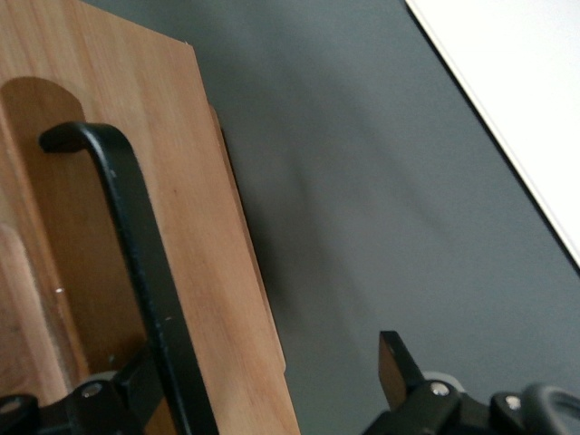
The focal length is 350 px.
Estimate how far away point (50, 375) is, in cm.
11.8
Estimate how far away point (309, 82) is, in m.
0.36
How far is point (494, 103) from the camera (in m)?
0.29
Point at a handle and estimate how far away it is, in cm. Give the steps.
Pixel: (110, 149)
Edges: (74, 122), (210, 405)
Apparent size = sqrt((210 - 74)^2 + (405 - 122)^2) = 314 px
Real size ≈ 10.1 cm
Distance from the camera = focal length * real size / apparent size = 350 * 10.1 / 314 = 11.3 cm
